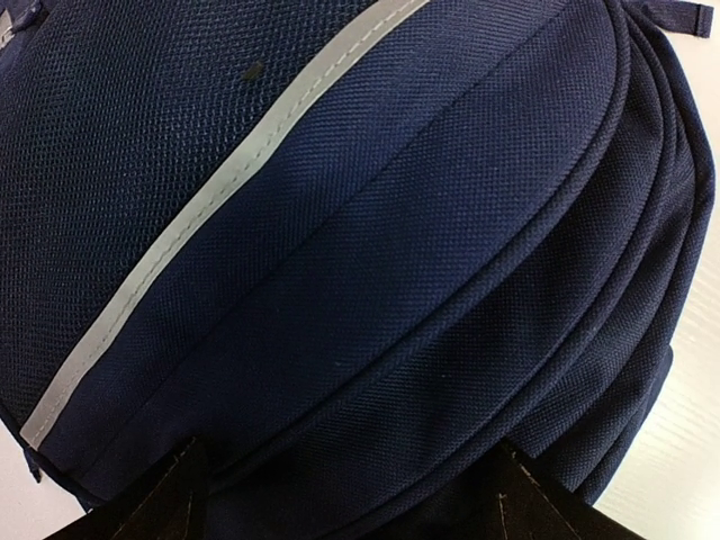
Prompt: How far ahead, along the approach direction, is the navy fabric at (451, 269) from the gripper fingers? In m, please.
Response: 0.017 meters from the fingertips.

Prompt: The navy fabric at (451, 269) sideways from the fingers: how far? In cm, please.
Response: 2.3 centimeters right, more or less.

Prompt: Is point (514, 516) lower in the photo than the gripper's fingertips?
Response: Yes.

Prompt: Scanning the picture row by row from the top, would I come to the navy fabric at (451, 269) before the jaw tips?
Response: Yes.

